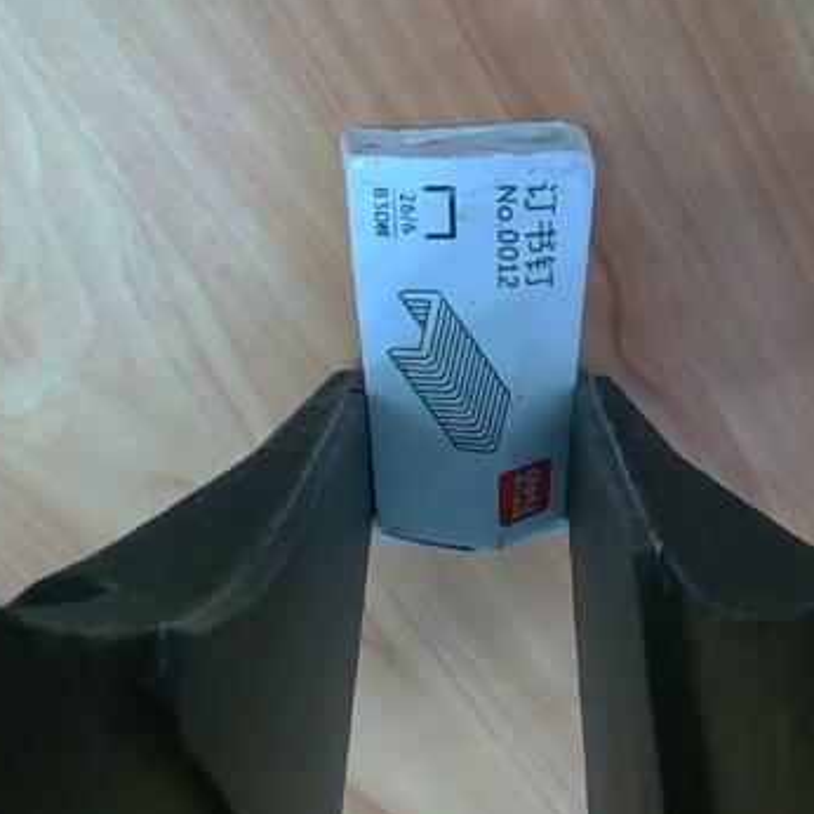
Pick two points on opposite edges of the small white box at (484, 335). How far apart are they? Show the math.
Actual size ≈ 2.7 cm
Opposite edges: (364, 341), (580, 332)
Size in the image = √((580 - 364)² + (341 - 332)²) = 216 px
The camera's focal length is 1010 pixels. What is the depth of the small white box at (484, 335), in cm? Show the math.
Distance from the camera = focal length · actual size / size in the image = 1010 · 2.7 / 216 = 12.6 cm
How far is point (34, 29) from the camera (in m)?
0.13
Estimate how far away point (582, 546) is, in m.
0.12
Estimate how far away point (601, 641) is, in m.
0.10
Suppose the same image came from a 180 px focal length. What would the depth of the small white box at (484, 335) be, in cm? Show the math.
Distance from the camera = focal length · actual size / size in the image = 180 · 2.7 / 216 = 2.3 cm
